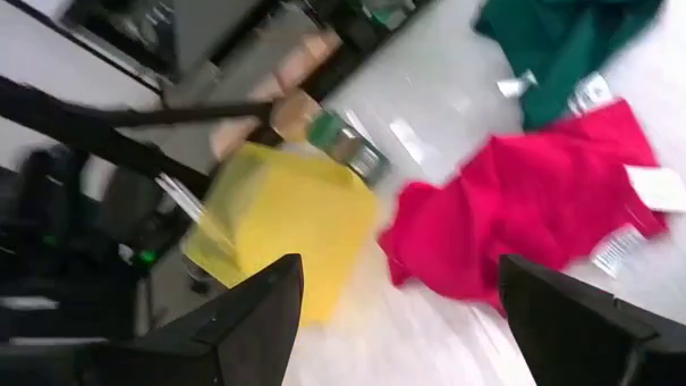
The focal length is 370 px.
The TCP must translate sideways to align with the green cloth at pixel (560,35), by 18.0 cm right.
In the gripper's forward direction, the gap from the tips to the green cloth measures 31.0 cm.
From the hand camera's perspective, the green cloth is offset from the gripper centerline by 8.6 cm up.
